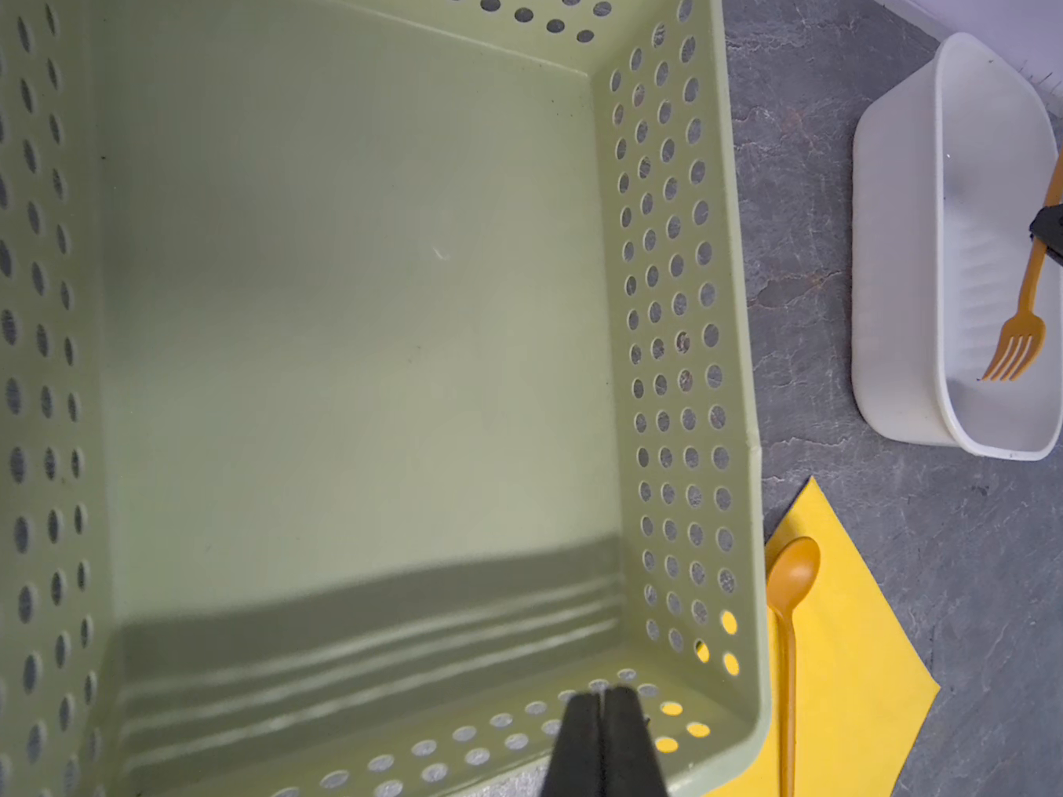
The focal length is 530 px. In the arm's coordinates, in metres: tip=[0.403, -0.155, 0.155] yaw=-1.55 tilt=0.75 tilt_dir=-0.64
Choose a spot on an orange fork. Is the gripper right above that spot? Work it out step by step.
Orange fork: at (1028, 301)
Going straight down, the gripper lands at: (415, 592)
Gap right in the picture: about 0.368 m
Gap up in the picture: about 0.148 m
Picture right, in the arm's axes = (cos(yaw), sin(yaw)) = (cos(-1.55), sin(-1.55)) = (0.021, -1.000)
Picture up, in the arm's axes = (-sin(yaw), cos(yaw)) = (1.000, 0.021)
Move = gap right * picture right + gap up * picture up = 0.368 * (0.021, -1.000) + 0.148 * (1.000, 0.021) = (0.156, -0.365) m
Goal = tip + move = (0.403, -0.155) + (0.156, -0.365) = (0.559, -0.520) m
Distance to move = sqrt(0.156^2 + (-0.365)^2) = 0.397 m
Lined up (within 0.02 m)? 0.397 >= 0.02, so no
